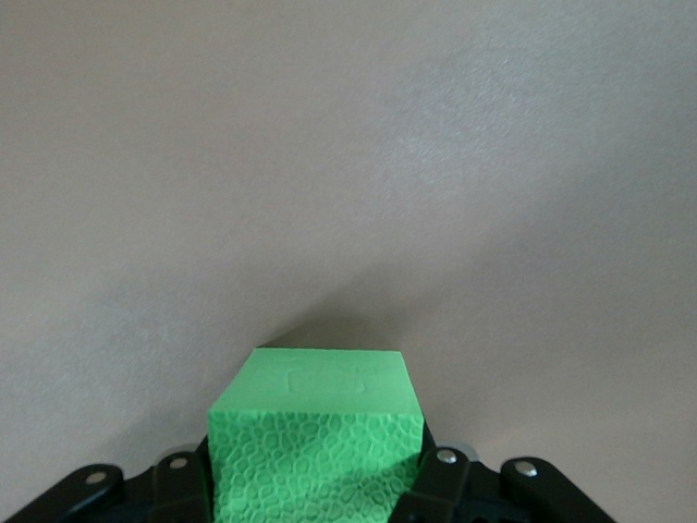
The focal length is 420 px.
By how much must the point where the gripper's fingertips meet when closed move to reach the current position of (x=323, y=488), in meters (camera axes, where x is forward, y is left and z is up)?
(-0.050, -0.003, -0.002)

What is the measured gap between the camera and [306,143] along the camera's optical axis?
16.7 cm

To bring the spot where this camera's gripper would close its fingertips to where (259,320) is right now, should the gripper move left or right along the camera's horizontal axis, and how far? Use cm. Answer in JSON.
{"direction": "left", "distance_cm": 2.6}

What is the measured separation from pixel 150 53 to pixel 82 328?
11.4 cm

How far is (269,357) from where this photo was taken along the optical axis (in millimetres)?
160

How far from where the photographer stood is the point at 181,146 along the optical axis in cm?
16.7

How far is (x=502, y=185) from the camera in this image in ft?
0.554

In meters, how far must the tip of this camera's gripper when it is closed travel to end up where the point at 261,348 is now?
0.037

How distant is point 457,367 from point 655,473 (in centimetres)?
9.7

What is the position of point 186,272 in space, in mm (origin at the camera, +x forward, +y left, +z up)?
(170, 66, -4)

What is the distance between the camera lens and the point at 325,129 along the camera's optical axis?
6.56 inches

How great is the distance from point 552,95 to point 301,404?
0.493 ft

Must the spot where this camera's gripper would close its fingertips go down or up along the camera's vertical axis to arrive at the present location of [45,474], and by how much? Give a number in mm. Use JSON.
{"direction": "down", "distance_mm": 29}

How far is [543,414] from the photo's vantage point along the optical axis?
17.6cm

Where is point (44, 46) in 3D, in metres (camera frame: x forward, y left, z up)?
(0.163, 0.120, 0.085)

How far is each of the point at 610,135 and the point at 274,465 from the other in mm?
172

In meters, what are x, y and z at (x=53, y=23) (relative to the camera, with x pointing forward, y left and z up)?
(0.163, 0.116, 0.093)

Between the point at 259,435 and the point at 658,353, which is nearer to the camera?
the point at 259,435

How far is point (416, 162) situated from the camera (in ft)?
0.551

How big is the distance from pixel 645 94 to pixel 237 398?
0.189 metres

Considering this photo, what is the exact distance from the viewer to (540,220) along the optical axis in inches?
6.69

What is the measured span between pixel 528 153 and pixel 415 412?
0.371 feet

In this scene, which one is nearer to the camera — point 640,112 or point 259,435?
point 259,435

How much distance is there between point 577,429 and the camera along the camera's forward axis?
6.95 inches
